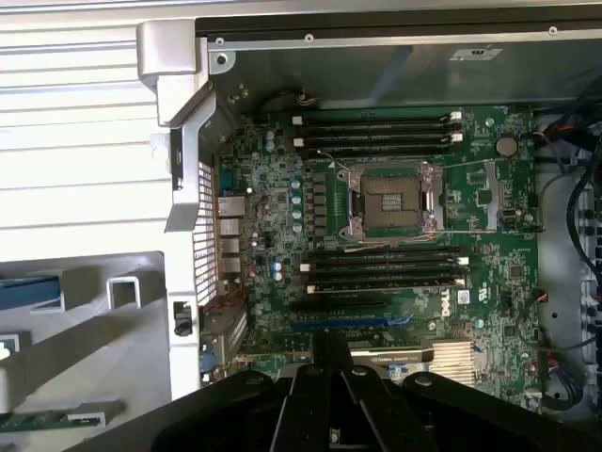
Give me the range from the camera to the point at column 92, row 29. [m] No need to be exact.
0.37 metres or so.

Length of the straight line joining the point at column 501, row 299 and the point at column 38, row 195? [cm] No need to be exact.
Somewhere around 48 centimetres.

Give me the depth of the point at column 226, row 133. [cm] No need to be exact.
It's about 28 centimetres away.

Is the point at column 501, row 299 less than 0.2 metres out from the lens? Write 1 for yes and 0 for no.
0

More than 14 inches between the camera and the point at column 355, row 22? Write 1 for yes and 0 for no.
0

